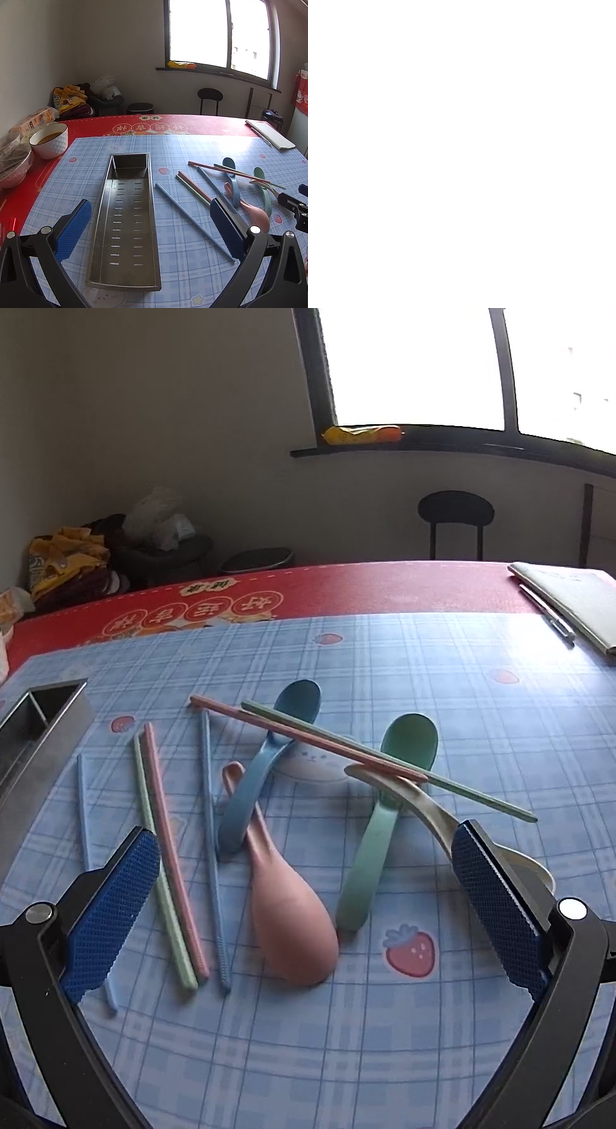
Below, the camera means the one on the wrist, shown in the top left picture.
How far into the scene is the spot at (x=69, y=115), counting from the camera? 0.73 metres
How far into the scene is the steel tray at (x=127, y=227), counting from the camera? 0.23 metres
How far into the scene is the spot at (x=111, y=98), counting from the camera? 1.05 metres
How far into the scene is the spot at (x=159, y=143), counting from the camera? 0.46 metres
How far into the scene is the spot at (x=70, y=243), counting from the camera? 0.07 metres
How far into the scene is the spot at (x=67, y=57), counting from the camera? 0.89 metres
